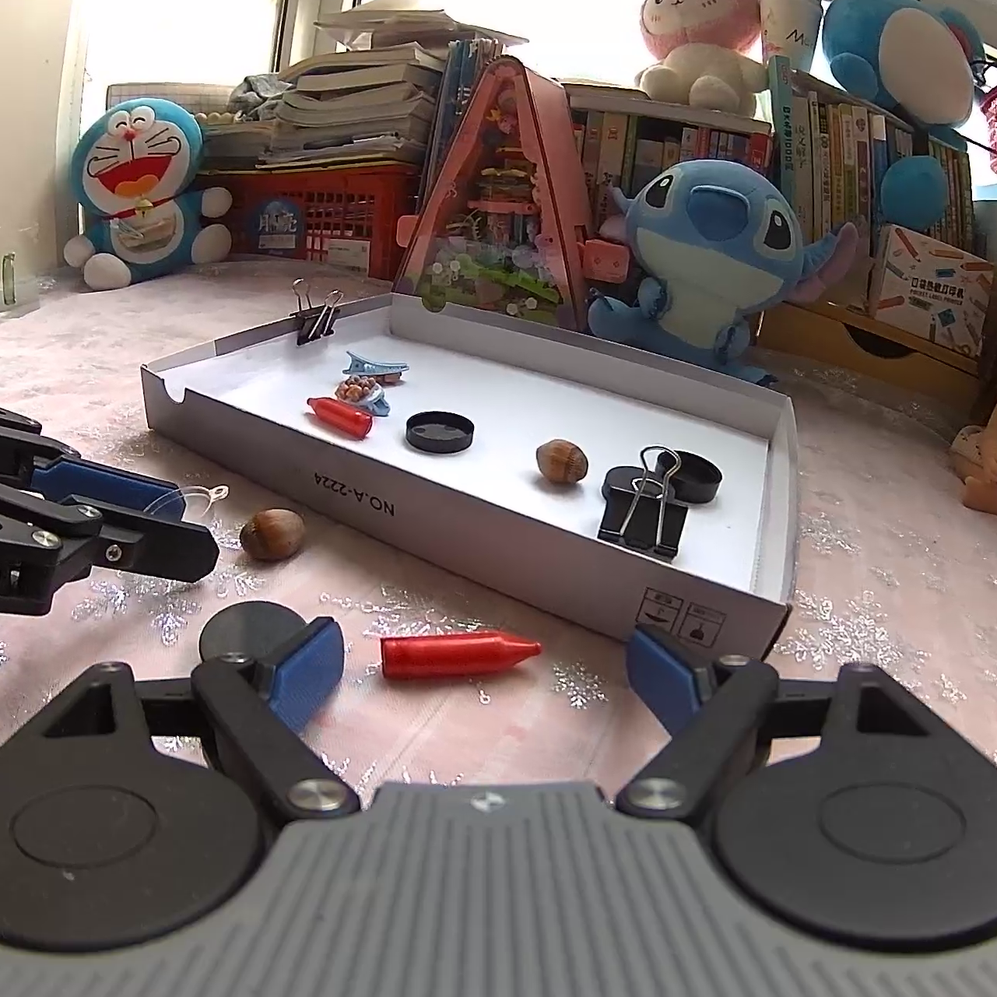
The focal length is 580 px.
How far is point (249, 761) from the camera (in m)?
0.06
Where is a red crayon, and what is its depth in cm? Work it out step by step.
Position in the image: (458, 655)
Endpoints: (379, 661), (542, 650)
Span in pixels = √((542 - 379)² + (661 - 650)²) = 163 px
Actual span ≈ 4.7 cm
Distance from the camera = focal length × actual span / span in pixels = 580 × 4.7 / 163 = 16.7 cm
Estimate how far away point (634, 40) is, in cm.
56.0
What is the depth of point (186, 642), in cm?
15.5
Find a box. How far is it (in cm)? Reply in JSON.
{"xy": [497, 531], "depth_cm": 18.4}
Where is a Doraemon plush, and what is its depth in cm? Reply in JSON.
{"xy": [139, 196], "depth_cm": 53.3}
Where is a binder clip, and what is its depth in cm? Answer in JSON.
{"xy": [314, 313], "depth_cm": 35.3}
